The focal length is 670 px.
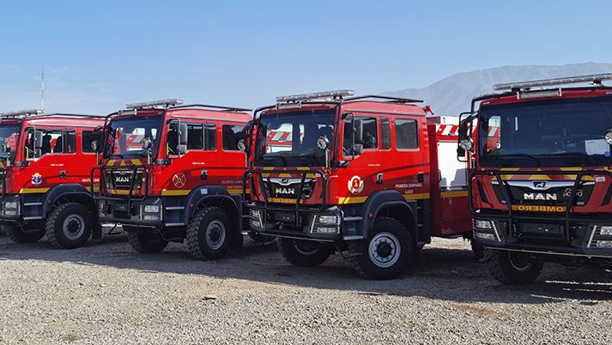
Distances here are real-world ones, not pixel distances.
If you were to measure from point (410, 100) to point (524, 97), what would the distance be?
2.51 meters

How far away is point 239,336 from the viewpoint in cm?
664

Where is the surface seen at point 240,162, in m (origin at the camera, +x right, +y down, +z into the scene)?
(-1.25, -0.19, 12.81)

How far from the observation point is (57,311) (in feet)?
25.7

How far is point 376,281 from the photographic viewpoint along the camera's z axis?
9845mm

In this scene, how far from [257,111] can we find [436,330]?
16.5ft

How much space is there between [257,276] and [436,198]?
3091 millimetres

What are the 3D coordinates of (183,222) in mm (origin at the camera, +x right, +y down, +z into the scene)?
(-2164, 885, 11810)

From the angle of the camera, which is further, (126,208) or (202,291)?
(126,208)

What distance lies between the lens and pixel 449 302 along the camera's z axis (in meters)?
8.21

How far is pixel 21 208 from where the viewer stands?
13.5 meters

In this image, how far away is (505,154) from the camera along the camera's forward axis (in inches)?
334

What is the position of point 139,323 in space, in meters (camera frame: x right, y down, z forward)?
(-1.78, 1.62, 7.18)

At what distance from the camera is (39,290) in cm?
912

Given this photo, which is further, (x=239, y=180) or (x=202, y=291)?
(x=239, y=180)

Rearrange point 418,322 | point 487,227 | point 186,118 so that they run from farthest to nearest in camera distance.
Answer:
point 186,118
point 487,227
point 418,322

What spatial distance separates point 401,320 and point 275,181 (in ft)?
11.6

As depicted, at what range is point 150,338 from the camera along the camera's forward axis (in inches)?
259

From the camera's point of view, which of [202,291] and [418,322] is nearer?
[418,322]

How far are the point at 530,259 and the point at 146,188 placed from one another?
6387 millimetres

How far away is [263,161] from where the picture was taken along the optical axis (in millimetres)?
10466

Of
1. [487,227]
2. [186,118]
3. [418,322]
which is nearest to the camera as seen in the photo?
[418,322]

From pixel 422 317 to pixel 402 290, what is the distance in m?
1.65
